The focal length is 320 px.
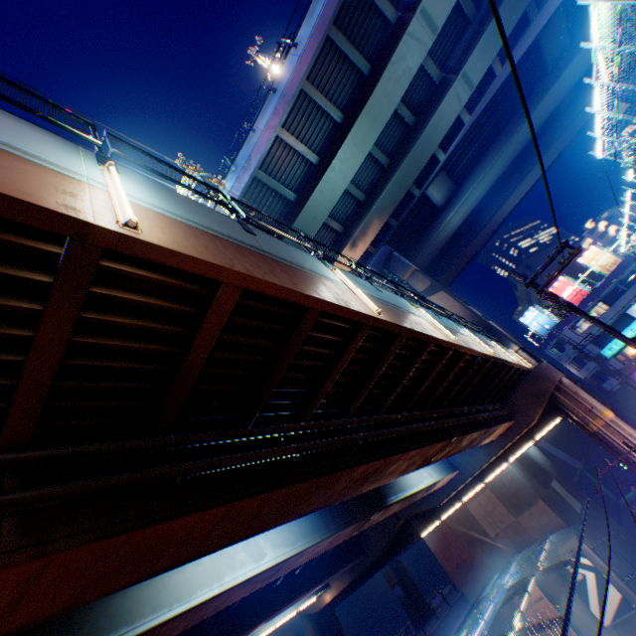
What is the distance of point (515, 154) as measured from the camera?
30.7 m

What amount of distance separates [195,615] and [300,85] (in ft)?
75.6

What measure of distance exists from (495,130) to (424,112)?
40.7 feet

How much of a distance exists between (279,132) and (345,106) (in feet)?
15.3

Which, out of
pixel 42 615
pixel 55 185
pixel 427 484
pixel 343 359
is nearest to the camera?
pixel 55 185

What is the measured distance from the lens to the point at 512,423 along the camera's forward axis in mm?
21656

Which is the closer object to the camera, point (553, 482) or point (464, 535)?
point (464, 535)

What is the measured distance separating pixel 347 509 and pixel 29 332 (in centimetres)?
1426

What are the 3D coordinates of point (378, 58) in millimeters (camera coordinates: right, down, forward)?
(3456, -14939, 18281)

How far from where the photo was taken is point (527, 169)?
111 feet

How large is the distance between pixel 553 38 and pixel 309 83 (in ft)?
77.4

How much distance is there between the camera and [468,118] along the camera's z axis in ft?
82.6

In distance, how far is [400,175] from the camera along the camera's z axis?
76.2ft

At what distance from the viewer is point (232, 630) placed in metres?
17.6

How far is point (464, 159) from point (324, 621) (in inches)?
1794

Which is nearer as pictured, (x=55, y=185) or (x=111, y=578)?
(x=55, y=185)

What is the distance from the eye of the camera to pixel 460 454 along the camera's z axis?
76.9 feet

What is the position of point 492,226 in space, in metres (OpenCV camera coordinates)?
(20.21, -10.65, 36.84)

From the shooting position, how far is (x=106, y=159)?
480cm

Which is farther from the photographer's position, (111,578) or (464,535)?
(464,535)

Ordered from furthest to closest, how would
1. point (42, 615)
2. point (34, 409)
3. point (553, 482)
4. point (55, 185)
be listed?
point (553, 482) → point (42, 615) → point (34, 409) → point (55, 185)

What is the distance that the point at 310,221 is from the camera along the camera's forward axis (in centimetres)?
2156

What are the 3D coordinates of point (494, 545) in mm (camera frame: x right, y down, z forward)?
(16398, 21109, 29562)
